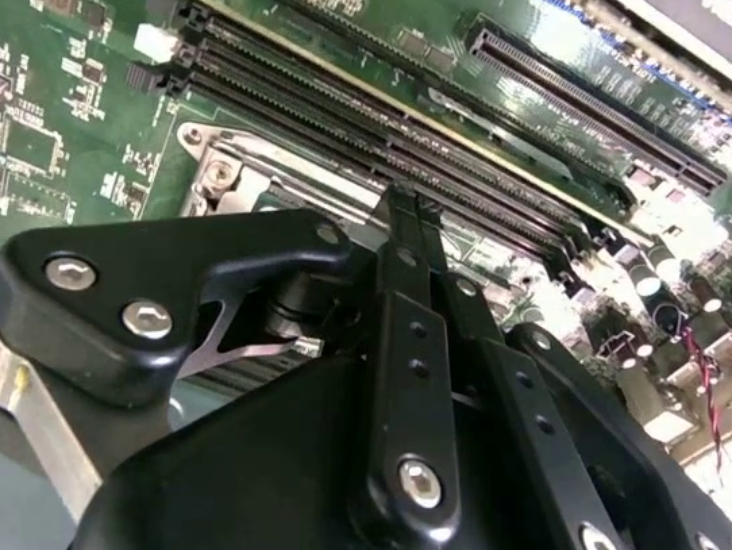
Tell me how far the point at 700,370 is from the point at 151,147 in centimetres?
21.1

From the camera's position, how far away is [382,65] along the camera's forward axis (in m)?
0.136

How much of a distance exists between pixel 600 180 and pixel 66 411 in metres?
0.153

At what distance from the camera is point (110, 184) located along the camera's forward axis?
17.6cm

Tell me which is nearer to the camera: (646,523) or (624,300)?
(646,523)

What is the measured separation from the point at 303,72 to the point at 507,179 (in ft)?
0.230

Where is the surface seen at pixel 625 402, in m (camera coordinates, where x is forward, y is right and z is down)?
(0.217, 0.105, 0.051)

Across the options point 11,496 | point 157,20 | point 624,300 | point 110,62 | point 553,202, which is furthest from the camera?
point 11,496

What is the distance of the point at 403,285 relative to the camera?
0.106 meters

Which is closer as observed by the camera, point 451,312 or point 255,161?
point 451,312

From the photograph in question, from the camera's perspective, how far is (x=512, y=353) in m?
0.098

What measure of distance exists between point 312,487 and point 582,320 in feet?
0.559

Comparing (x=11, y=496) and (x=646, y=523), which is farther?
(x=11, y=496)

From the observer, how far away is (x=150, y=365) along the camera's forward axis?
0.068 meters

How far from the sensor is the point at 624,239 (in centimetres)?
16.3

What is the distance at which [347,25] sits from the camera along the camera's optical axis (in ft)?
0.468

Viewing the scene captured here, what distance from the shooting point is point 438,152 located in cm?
16.6

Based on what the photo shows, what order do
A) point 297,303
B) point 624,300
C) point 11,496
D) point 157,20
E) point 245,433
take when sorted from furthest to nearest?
point 11,496 > point 624,300 > point 157,20 > point 297,303 > point 245,433

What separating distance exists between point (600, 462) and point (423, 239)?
0.207ft

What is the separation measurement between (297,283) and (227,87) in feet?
0.250

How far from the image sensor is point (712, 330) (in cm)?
19.5

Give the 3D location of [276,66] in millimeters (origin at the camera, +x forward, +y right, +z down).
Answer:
(149, -25, -59)

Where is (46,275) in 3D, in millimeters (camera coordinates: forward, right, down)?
(70, -42, 0)
